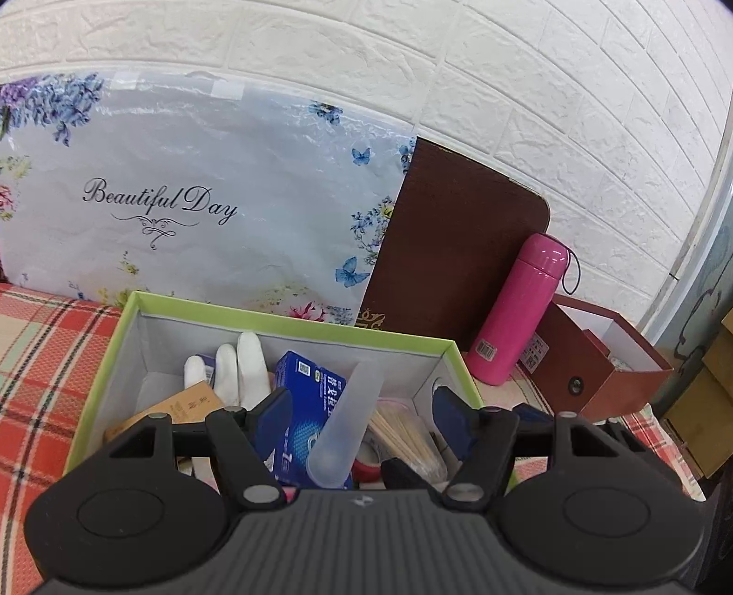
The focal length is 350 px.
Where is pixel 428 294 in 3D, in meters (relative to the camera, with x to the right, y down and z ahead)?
(0.076, -0.003, 0.420)

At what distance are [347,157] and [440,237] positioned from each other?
0.457 feet

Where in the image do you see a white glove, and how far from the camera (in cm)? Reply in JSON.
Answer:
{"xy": [241, 366], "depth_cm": 24.3}

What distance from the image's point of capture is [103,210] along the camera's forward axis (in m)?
0.270

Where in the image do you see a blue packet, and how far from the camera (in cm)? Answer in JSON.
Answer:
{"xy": [316, 389], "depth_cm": 24.5}

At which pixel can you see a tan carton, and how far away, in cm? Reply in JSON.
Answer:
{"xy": [181, 406], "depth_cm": 18.7}

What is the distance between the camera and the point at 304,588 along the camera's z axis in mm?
36

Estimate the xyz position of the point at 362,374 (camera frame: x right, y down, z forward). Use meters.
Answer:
(-0.003, 0.065, 0.286)

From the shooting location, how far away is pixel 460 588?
3.5 cm

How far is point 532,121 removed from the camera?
0.342m

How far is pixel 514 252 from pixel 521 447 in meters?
0.370

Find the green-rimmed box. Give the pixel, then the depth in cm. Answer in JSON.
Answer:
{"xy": [127, 375], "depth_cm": 20.3}

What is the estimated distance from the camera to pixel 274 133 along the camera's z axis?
0.282m

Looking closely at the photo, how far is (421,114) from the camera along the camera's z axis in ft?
1.052

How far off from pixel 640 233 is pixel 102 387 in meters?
0.756

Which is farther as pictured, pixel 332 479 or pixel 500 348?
pixel 500 348

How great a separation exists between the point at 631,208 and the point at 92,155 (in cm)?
74.5

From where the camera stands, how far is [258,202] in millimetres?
313

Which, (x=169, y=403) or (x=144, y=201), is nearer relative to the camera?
(x=169, y=403)

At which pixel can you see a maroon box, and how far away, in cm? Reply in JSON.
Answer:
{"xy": [600, 366], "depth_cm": 35.0}

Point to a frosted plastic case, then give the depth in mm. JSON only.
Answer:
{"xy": [348, 426], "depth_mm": 229}

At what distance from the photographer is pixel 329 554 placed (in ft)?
0.141

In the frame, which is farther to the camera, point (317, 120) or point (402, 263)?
point (402, 263)
